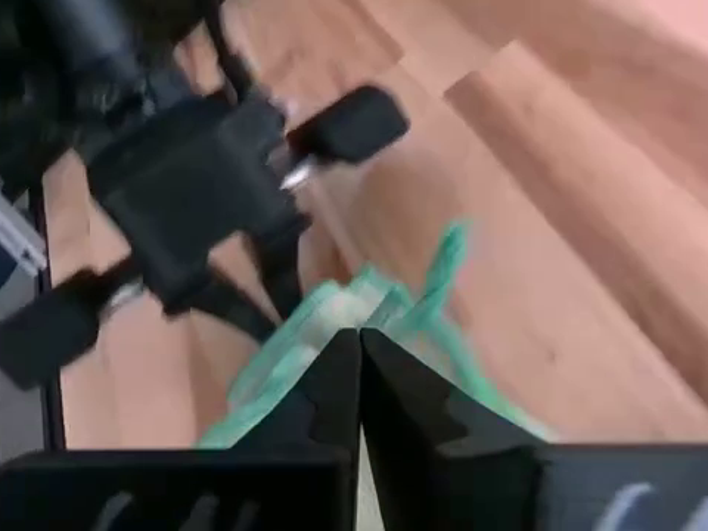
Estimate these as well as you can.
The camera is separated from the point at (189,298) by 17 cm.
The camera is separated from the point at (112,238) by 35 cm.
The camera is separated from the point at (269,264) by 18 cm.
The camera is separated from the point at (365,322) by 20 cm.
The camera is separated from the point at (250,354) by 26 cm.
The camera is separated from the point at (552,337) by 20 cm.
